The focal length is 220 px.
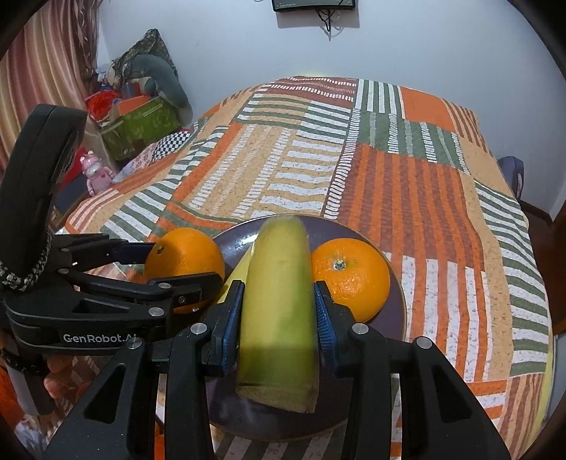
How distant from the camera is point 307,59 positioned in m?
0.86

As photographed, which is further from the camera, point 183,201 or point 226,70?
point 226,70

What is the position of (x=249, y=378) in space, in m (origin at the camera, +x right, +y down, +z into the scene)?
(-0.010, 0.055, 0.071)

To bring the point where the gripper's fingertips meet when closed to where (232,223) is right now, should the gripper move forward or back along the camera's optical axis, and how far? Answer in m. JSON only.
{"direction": "forward", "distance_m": 0.109}

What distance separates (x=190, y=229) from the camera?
0.15 metres

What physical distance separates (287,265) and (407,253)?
0.446ft

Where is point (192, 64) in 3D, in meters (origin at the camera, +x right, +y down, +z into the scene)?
(-0.533, -1.084, 1.005)

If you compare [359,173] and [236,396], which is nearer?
[236,396]

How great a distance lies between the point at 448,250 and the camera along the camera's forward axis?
0.17 meters

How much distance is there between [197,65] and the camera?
1.01 meters

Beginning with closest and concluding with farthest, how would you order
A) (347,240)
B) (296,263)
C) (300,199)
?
(296,263) < (347,240) < (300,199)

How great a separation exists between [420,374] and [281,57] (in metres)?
1.29

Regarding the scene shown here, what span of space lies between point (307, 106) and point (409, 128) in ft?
0.61

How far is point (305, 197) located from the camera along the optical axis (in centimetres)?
24.8

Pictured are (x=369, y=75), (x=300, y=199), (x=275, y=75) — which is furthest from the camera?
(x=275, y=75)

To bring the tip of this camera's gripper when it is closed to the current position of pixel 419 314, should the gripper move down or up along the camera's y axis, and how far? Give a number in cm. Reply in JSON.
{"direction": "down", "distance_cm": 2.5}

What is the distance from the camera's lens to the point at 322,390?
112mm

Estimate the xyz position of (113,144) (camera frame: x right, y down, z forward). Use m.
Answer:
(-1.119, -0.618, 1.091)

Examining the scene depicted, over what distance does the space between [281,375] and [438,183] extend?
29.7 centimetres

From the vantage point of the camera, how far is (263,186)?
0.27m

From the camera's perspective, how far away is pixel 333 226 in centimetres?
19.3

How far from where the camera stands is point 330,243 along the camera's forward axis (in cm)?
14.7

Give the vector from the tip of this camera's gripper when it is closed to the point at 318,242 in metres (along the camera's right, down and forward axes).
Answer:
(0.035, -0.030, 0.061)

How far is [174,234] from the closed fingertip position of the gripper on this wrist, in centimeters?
8.8

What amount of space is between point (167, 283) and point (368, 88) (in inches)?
19.99

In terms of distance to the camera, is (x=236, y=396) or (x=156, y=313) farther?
(x=236, y=396)

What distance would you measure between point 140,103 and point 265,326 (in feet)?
4.99
